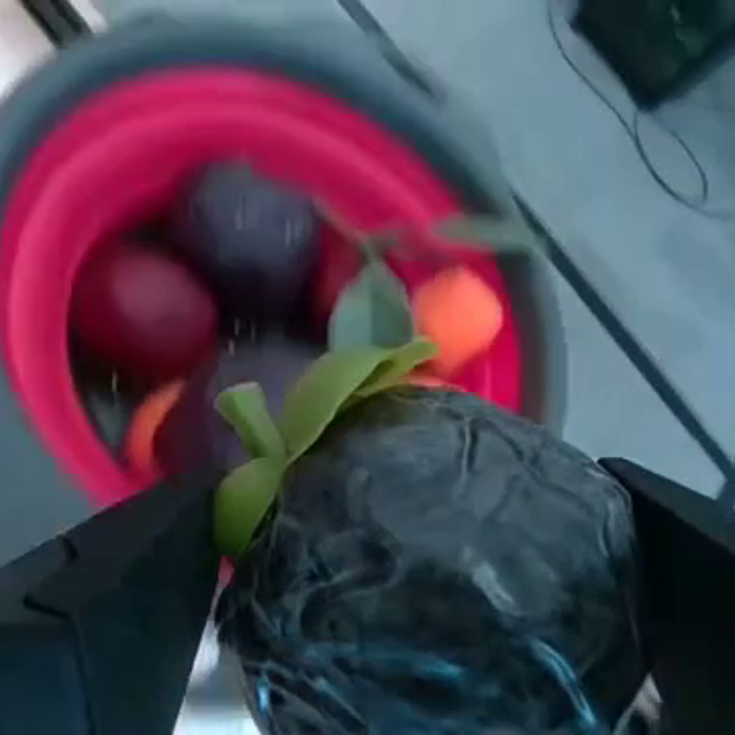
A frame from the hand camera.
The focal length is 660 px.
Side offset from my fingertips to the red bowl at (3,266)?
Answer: For the red bowl at (3,266): 106 millimeters to the left.
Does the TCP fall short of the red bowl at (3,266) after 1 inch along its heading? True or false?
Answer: True
